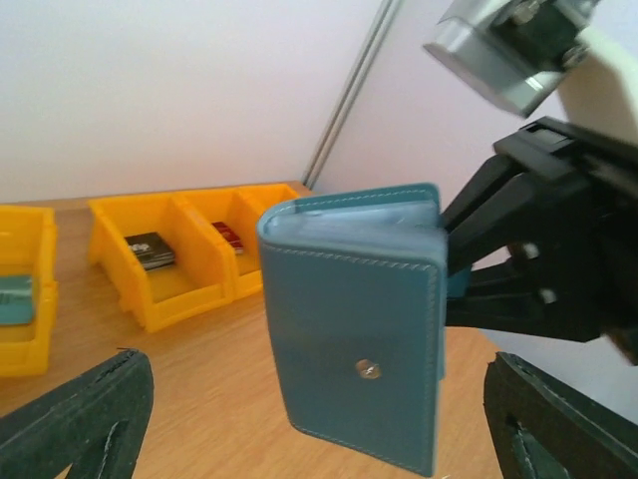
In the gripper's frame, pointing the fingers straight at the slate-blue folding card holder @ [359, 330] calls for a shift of 1.4 cm right and 2.0 cm down.
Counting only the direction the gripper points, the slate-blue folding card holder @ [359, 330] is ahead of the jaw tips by 4.1 cm.
